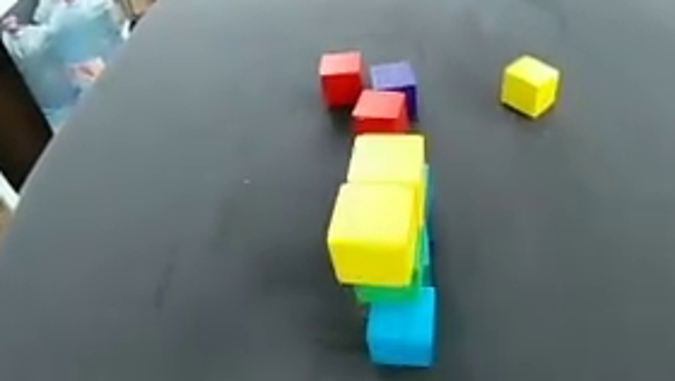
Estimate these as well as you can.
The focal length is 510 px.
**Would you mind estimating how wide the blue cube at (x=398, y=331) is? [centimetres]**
Around 3.0 cm.

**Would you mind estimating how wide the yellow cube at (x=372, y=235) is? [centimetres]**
Around 3.4 cm.

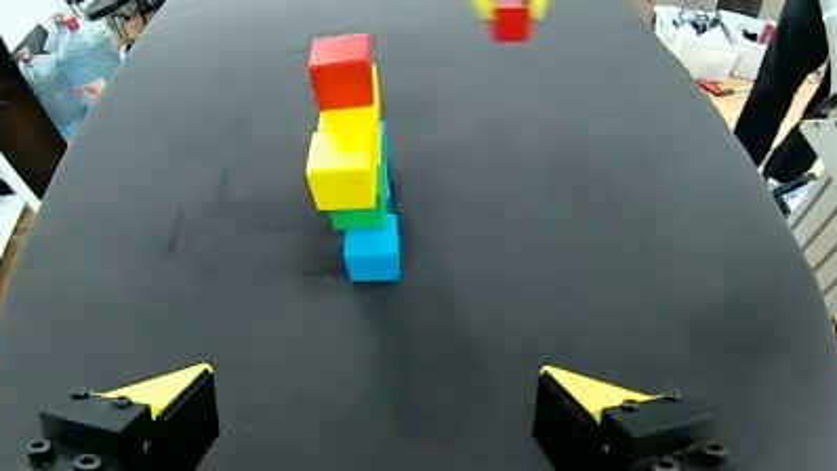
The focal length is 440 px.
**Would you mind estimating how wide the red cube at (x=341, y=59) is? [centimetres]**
Around 3.1 cm.

